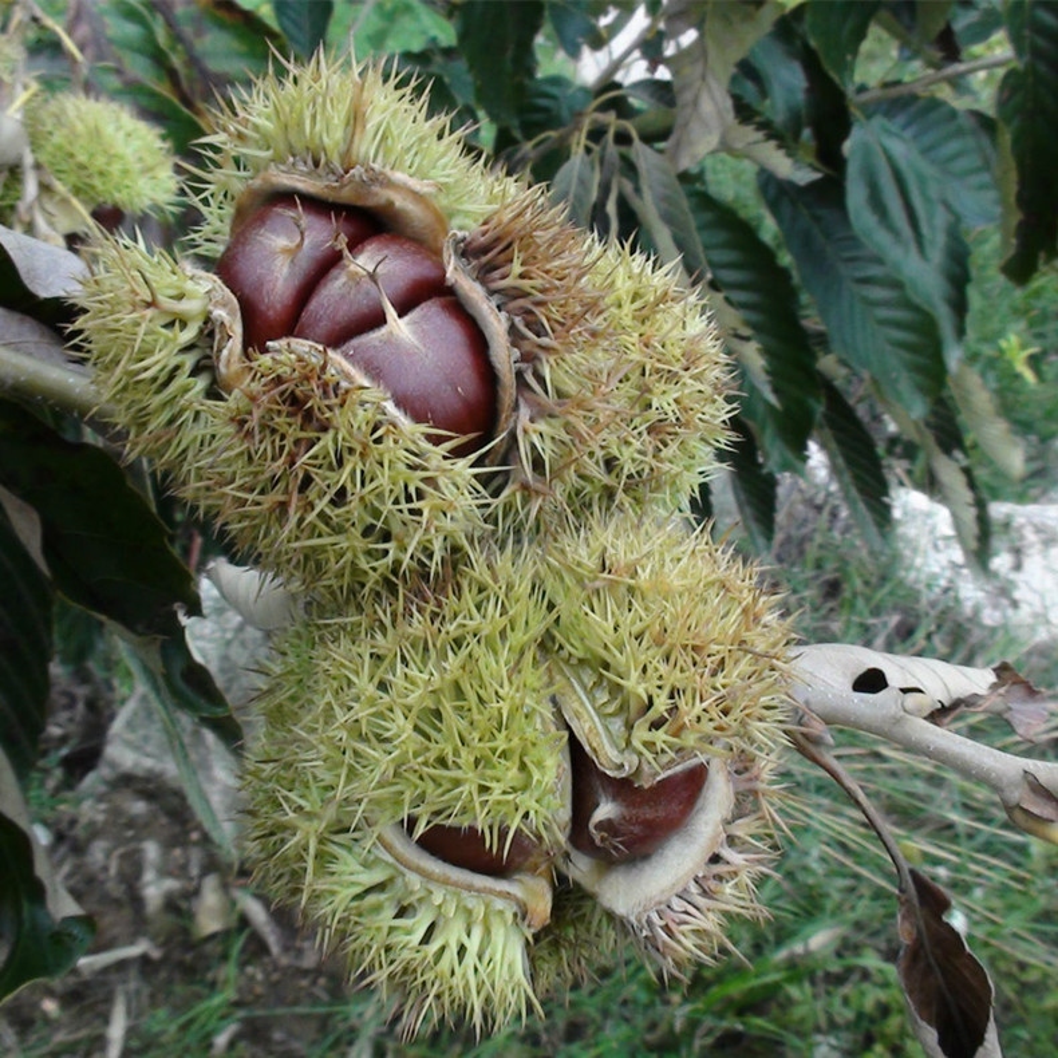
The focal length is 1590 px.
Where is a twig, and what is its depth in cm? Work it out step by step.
Position in the image: (932, 78)
Edges: (853, 102), (1013, 55)
Size in the image = √((1013 - 853)² + (102 - 55)²) = 167 px
True size ≈ 5.0 cm
Depth = focal length · true size / size in the image = 1590 · 5.0 / 167 = 47.6 cm
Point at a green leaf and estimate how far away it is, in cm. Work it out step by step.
Position in the image: (764, 312)
Edges: (699, 189), (804, 449)
Size in the image = √((804 - 699)² + (449 - 189)²) = 280 px
True size ≈ 7.8 cm
Depth = focal length · true size / size in the image = 1590 · 7.8 / 280 = 44.3 cm
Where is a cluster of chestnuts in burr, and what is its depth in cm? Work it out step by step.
Position in the image: (454, 552)
Edges: (287, 70), (601, 960)
Size in the image = √((601 - 287)² + (960 - 70)²) = 944 px
True size ≈ 15.4 cm
Depth = focal length · true size / size in the image = 1590 · 15.4 / 944 = 25.9 cm
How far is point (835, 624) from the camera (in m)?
0.668
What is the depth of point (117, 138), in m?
0.363
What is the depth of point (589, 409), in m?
0.261
